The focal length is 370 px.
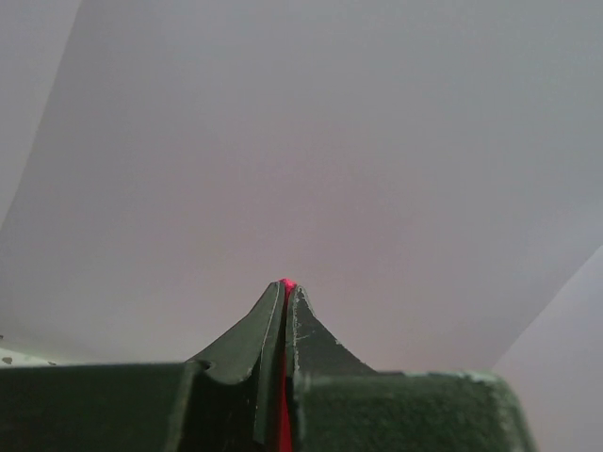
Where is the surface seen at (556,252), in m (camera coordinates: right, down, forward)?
(0.602, 0.058, 0.879)

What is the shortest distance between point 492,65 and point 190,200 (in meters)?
0.605

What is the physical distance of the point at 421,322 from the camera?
0.908m

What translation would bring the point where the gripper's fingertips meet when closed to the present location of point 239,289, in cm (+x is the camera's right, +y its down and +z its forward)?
(-13.6, 10.4, 63.4)

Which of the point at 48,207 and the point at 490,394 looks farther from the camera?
the point at 48,207

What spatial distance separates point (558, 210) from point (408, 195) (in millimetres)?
373

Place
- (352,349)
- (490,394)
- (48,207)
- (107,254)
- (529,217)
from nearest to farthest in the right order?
(490,394) → (48,207) → (107,254) → (529,217) → (352,349)

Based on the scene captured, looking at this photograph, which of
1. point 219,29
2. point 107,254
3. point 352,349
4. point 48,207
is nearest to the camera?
point 219,29

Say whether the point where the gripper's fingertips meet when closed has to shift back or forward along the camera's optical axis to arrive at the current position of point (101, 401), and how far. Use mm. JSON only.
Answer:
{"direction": "back", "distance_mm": 117}

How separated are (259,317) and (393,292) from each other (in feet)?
2.578

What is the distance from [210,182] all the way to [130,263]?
23.2 centimetres

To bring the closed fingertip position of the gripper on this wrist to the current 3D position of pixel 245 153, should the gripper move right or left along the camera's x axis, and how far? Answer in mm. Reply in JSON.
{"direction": "left", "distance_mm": 104}

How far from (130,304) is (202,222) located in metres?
0.242

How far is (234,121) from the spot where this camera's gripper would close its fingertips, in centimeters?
54.4

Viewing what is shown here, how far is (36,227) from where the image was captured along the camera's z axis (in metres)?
0.660

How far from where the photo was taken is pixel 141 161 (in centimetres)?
63.9

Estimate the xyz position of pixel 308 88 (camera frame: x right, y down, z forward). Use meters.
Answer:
(0.002, -0.243, 0.631)

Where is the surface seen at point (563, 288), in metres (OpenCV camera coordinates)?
(0.665, 0.155, 0.942)

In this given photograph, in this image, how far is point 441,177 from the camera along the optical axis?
29.29 inches

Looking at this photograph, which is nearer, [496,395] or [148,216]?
[496,395]

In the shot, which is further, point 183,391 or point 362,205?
point 362,205

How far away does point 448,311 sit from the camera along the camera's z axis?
0.906 metres

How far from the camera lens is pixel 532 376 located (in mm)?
917

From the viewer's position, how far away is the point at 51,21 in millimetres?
542

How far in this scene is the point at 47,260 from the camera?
68.9 cm

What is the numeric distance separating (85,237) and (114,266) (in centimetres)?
7.7

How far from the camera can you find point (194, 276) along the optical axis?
0.751 meters
